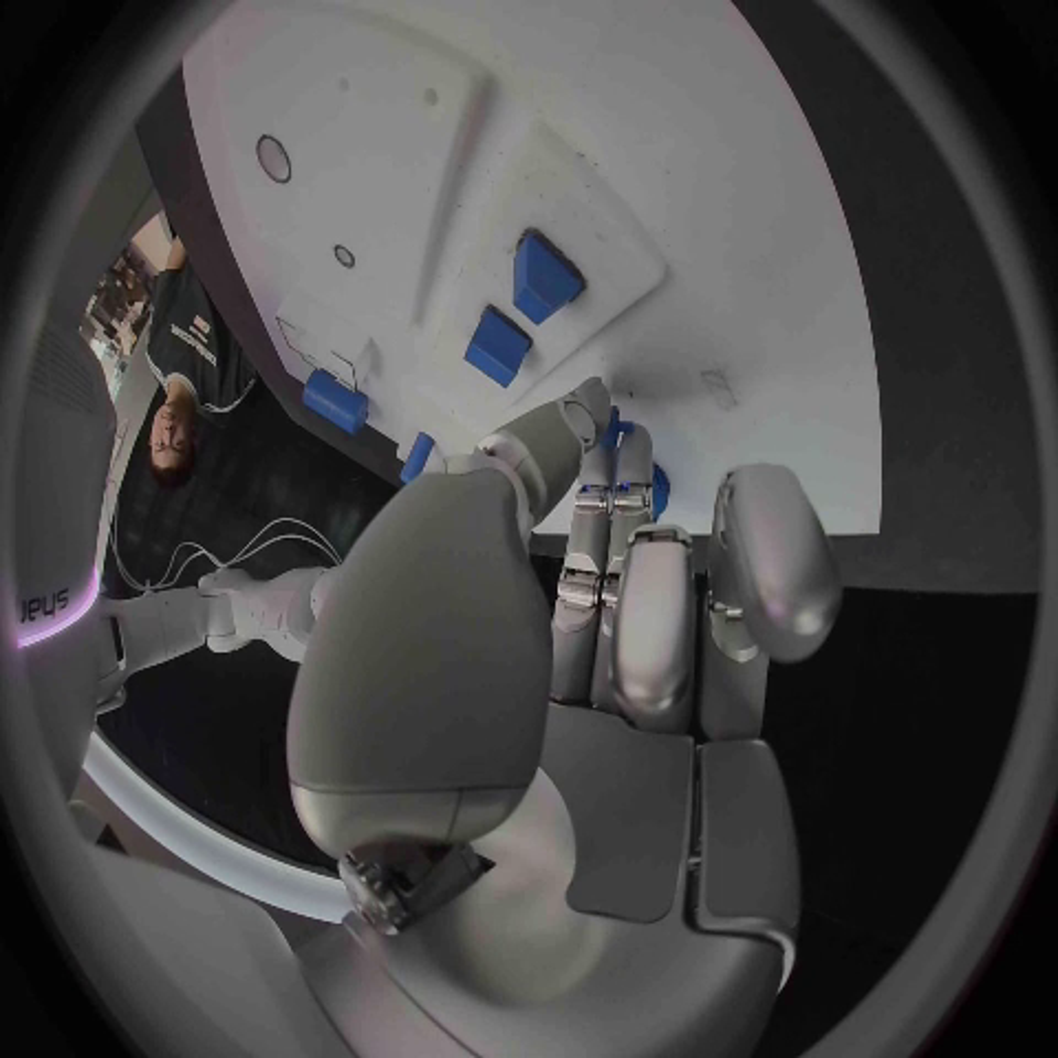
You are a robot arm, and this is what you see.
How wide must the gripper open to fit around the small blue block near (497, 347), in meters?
0.021 m
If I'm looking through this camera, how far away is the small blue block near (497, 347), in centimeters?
10.8 cm
